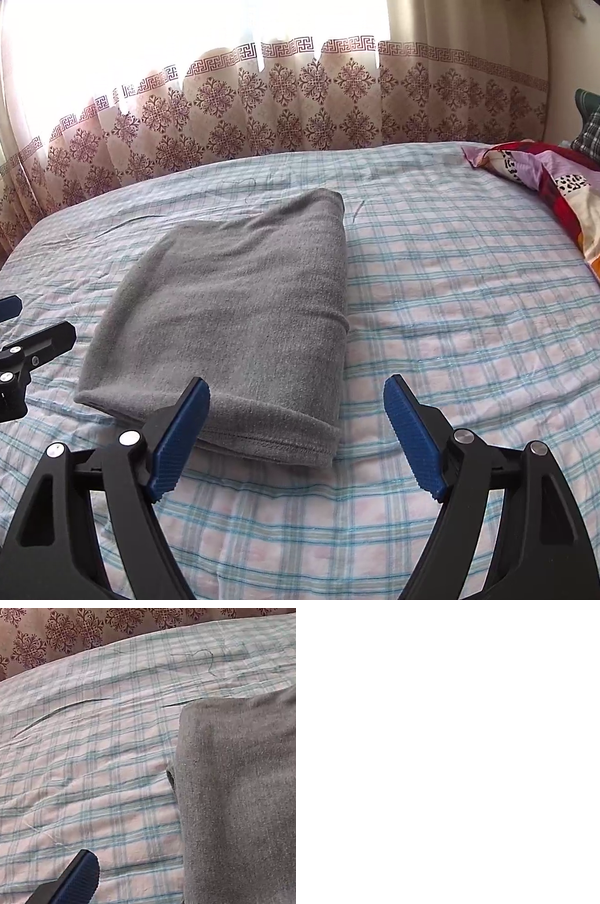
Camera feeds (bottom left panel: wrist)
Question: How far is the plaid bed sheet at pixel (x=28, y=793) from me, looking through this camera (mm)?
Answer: 351 mm.

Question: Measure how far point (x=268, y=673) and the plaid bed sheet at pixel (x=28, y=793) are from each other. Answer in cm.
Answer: 38.6 cm.

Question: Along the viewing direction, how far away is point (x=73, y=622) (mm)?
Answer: 785 mm.

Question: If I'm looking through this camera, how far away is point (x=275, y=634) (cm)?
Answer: 48.7 cm.

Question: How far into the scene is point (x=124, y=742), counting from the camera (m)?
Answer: 0.374 m.

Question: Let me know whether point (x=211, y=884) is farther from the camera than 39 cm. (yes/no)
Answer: No.

